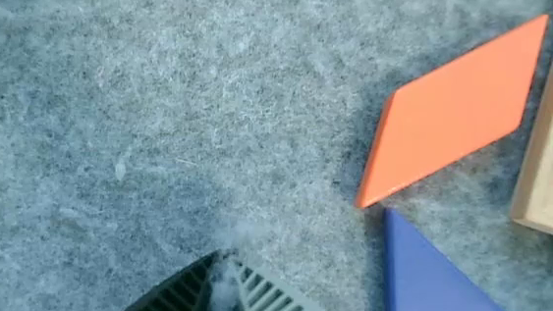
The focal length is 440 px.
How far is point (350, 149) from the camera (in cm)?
13.2
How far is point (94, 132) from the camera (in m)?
0.14
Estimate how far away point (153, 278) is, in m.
0.13
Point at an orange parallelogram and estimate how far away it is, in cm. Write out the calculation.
Location: (467, 104)
Endpoints: (432, 72), (473, 150)
Apparent span = √((473 - 432)² + (150 - 72)²) = 88 px
Real span ≈ 2.4 cm
Depth = focal length · real span / apparent span = 440 · 2.4 / 88 = 12.0 cm
